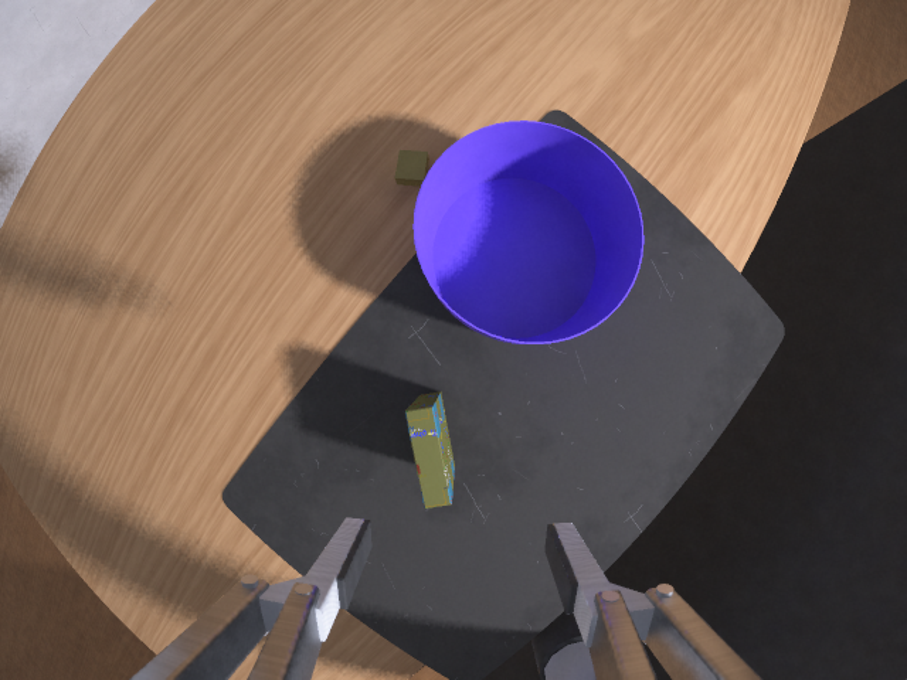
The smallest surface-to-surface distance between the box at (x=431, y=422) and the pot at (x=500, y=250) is 5.9 centimeters.
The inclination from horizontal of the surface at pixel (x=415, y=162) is 0 deg.
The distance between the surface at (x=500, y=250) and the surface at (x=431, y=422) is 18.2 centimeters.
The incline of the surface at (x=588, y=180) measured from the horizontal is 88 deg.
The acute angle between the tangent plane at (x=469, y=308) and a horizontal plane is 0 deg.
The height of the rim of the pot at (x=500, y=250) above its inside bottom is 10.2 centimeters.
